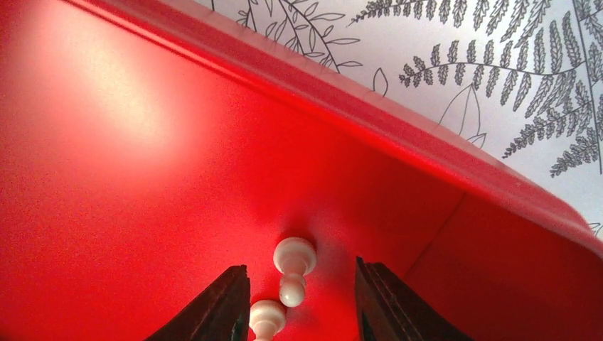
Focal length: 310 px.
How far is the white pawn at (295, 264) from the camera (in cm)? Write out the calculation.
True size ≈ 2.2 cm
Edges: (291, 237), (302, 301)
Apparent size = √((302 - 291)² + (301 - 237)²) = 65 px
Distance = focal length × true size / apparent size = 310 × 2.2 / 65 = 10.5 cm
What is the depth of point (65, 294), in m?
0.13
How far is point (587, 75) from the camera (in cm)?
9.2
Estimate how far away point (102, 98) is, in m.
0.09
